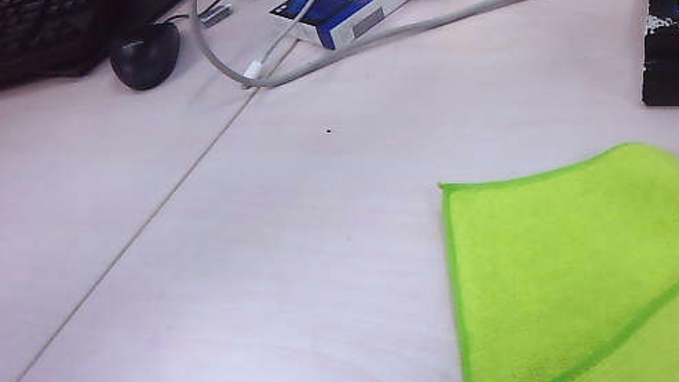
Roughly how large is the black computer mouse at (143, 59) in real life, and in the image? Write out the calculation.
Physical size ≈ 7.0 cm
Edge pixels: (117, 74), (180, 39)
Size in the image = √((180 - 117)² + (74 - 39)²) = 72 px
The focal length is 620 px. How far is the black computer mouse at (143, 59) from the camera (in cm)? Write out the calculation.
Depth = focal length · physical size / size in the image = 620 · 7.0 / 72 = 60.3 cm
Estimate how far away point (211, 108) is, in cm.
54.9
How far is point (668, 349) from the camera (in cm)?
25.4
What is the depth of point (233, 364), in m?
0.338
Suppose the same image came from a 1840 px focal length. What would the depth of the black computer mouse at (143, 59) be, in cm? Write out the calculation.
Depth = focal length · physical size / size in the image = 1840 · 7.0 / 72 = 178.9 cm
